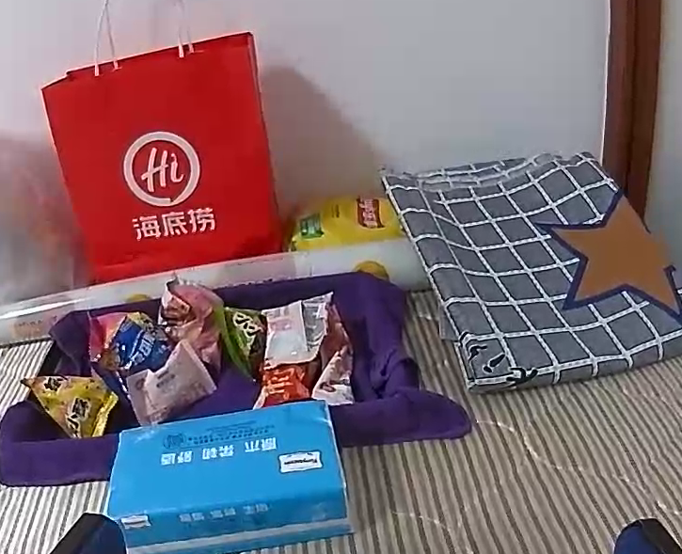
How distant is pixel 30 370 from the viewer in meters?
0.566

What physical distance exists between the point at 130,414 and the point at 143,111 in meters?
0.302

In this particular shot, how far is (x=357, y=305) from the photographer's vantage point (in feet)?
1.866

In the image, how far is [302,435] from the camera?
0.369m

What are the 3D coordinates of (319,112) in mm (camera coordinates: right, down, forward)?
(-28, -205, 701)

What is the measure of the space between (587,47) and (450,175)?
27.0 cm

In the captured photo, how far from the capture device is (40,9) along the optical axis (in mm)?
594

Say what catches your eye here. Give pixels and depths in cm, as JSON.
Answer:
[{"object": "purple cloth-lined tray", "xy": [49, 450], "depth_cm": 40.6}, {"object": "blue tissue pack", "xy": [232, 482], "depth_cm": 33.8}]

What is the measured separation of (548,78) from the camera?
2.295 ft

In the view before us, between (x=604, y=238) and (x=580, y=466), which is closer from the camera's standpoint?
(x=580, y=466)

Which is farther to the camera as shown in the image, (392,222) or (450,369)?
(392,222)

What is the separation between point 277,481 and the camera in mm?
338

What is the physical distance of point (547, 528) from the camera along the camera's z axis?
348 millimetres

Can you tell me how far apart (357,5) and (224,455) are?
53.4 cm

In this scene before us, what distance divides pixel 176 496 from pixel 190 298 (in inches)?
8.74

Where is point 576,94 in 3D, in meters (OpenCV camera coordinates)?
(0.310, -0.254, 0.711)

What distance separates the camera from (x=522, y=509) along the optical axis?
36.6 centimetres

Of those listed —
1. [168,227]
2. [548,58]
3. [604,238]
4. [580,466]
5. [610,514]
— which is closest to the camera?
[610,514]
